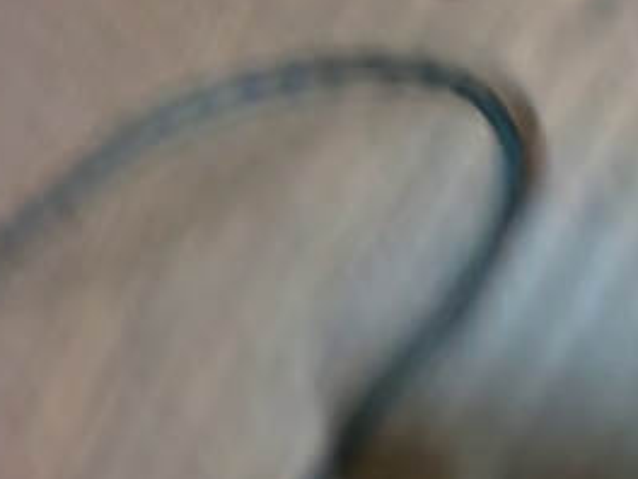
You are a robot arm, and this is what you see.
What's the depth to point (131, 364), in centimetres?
17.7 centimetres
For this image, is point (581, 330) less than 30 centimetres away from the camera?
yes
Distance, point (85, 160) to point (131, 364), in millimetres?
46 millimetres
